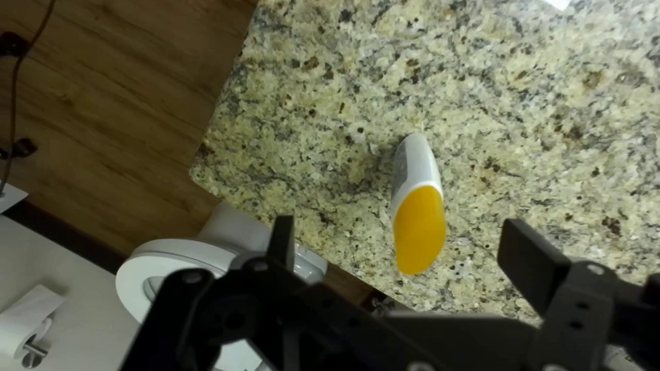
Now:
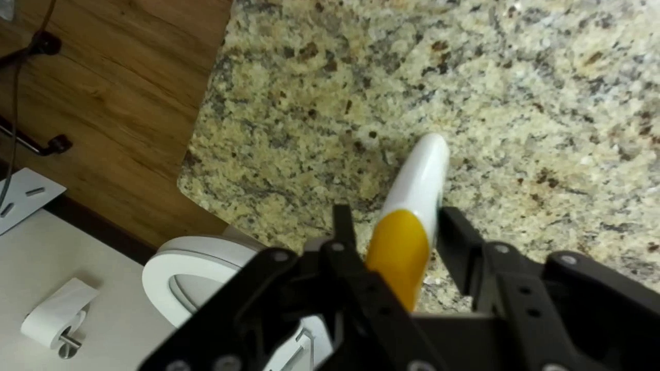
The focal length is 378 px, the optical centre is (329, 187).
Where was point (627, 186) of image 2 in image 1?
[548, 170]
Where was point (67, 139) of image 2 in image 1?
[31, 143]
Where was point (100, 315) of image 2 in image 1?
[67, 322]
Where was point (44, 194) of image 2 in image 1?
[4, 199]
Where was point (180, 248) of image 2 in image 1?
[154, 250]
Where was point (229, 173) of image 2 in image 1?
[238, 163]
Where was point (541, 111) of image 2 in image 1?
[486, 113]
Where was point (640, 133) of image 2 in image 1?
[555, 130]
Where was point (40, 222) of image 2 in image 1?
[2, 228]
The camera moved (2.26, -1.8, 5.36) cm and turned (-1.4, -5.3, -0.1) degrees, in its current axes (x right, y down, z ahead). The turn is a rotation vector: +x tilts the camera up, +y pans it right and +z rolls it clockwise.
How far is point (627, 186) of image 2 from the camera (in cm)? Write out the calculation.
In image 1: (548, 170)
Lens distortion: small
Without the rotation = (548, 170) rotated by (1.4, 5.3, 0.1) degrees = (598, 160)
Disparity in x = 598 − 627 = -29 px
Pixels from centre = 598 − 329 = 269 px
Depth = (focal length × move right − pixels from centre × move ahead) ÷ disparity = (378 × 2.26 − 269 × 5.36) ÷ (-29) = (854.28 − 1441.84) ÷ (-29) = -587.56 ÷ (-29) = 20.3 cm
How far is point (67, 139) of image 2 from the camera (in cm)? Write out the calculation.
In image 1: (31, 143)
Lens distortion: small
Without the rotation = (31, 143) rotated by (1.4, 5.3, 0.1) degrees = (83, 136)
Disparity in x = 83 − 67 = 16 px
Pixels from centre = 83 − 329 = -246 px
Depth = (focal length × move right − pixels from centre × move ahead) ÷ disparity = (378 × 2.26 − (-246) × 5.36) ÷ 16 = (854.28 − (-1318.56)) ÷ 16 = 2172.84 ÷ 16 = 135.8 cm
